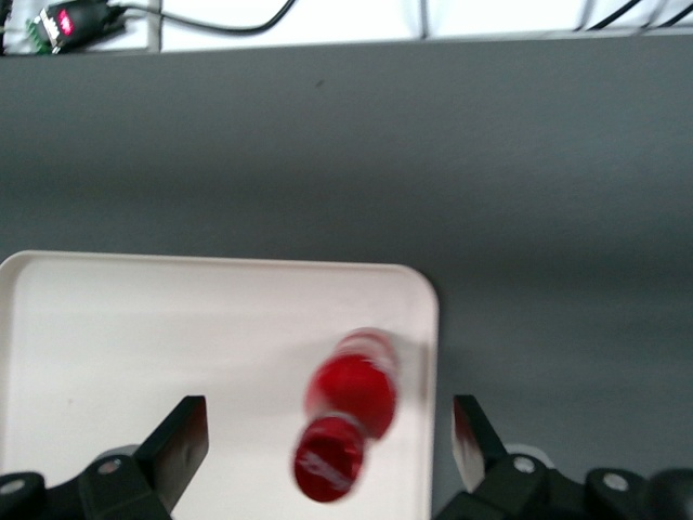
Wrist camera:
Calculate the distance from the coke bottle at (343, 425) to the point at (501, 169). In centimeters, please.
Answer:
Looks like 25.4 centimeters.
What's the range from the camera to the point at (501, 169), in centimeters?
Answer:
The camera is 33.8 centimeters from the point at (501, 169).
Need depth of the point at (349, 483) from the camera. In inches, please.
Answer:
Its depth is about 6.3 inches.
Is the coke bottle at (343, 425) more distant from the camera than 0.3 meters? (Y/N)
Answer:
N.
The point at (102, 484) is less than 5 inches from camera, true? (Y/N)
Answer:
Y.
